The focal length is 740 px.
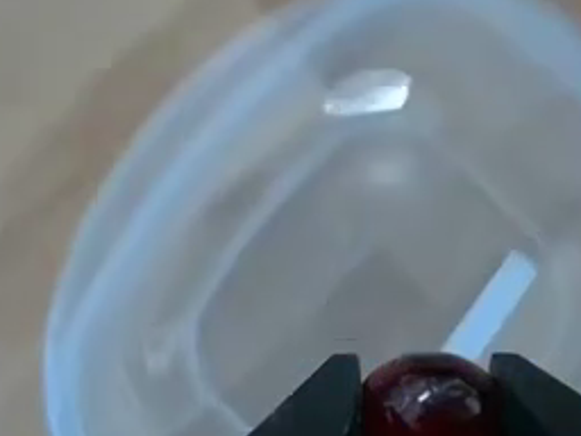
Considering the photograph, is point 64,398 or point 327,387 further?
point 64,398

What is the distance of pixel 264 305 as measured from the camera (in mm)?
216

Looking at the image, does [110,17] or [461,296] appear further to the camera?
[461,296]

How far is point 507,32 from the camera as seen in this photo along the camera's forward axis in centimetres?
22.3

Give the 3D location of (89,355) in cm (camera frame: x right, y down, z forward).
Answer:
(-5.5, 3.9, 21.0)

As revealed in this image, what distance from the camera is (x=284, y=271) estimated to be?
0.217m

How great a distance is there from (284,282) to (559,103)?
0.338 feet

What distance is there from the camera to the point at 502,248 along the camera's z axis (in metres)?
0.227

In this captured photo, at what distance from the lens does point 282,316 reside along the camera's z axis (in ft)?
0.714

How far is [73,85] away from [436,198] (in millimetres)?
107

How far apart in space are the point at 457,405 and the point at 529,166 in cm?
15.2

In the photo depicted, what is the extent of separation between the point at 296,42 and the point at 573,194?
10.0cm

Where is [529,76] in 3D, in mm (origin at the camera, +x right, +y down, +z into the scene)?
(75, -44, 225)

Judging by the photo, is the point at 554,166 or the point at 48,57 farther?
the point at 554,166

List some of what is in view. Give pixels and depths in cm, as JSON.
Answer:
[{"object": "small red cherry", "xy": [430, 434], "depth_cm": 8.9}, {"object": "tupperware", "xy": [130, 282], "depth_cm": 21.0}]

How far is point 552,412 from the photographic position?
0.081 m

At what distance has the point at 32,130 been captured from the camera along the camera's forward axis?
204 mm

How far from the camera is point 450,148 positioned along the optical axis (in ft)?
0.729
